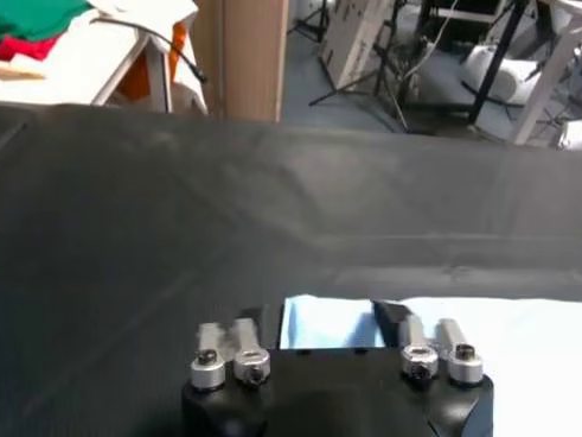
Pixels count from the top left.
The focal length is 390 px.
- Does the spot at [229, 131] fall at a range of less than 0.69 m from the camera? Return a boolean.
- True
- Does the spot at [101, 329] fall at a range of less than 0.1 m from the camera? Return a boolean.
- False
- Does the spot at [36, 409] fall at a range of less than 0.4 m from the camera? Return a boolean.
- True
